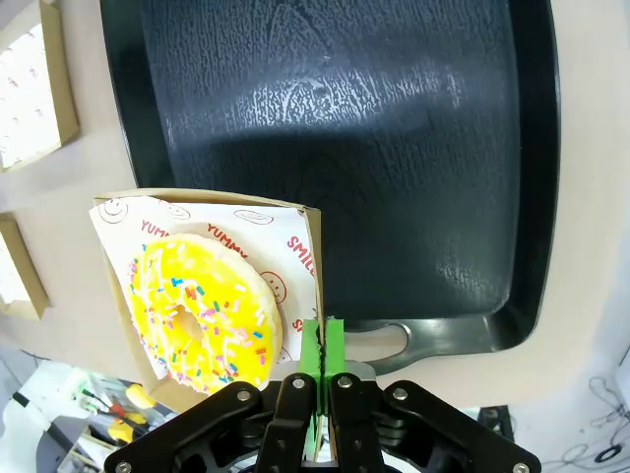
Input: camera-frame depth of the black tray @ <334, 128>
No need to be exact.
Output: 0.22 meters
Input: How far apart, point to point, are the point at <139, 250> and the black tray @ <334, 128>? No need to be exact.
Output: 0.14 meters
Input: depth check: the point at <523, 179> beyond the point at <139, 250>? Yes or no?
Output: yes
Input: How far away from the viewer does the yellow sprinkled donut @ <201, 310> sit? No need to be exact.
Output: 0.16 meters
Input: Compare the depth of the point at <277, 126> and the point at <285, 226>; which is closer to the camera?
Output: the point at <285, 226>
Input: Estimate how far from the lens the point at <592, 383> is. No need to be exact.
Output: 1.29 meters
